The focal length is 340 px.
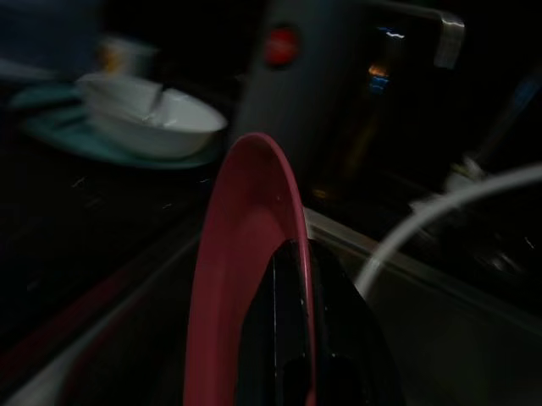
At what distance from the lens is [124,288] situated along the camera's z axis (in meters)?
0.244

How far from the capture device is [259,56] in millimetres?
384

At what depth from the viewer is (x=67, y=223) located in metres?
0.244

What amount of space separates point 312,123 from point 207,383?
29.0 cm

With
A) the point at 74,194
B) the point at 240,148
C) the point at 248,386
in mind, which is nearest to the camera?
the point at 248,386

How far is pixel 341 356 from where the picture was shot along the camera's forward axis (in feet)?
0.212

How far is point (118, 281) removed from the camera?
9.45 inches

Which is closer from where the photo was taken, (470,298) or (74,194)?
(74,194)

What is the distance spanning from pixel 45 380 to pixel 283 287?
0.174 meters

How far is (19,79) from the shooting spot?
431 millimetres

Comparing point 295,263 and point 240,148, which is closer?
point 295,263

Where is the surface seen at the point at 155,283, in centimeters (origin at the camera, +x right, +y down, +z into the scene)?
(-9.5, 7.0, 28.1)

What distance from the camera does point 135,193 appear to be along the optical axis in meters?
0.314

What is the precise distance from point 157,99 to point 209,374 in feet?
1.127

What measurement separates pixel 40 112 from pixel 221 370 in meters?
0.300

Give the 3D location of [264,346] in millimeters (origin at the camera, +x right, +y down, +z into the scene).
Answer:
(-1, 29, 67)

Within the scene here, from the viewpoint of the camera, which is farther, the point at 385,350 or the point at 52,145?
the point at 52,145

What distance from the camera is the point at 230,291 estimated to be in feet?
0.709

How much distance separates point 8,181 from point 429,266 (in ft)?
1.504

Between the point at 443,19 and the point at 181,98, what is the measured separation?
316 millimetres

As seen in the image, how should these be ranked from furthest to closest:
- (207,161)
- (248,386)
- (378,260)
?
(207,161) → (378,260) → (248,386)

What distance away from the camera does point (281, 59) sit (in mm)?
367

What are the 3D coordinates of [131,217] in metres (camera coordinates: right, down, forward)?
(-0.115, 0.016, 0.282)
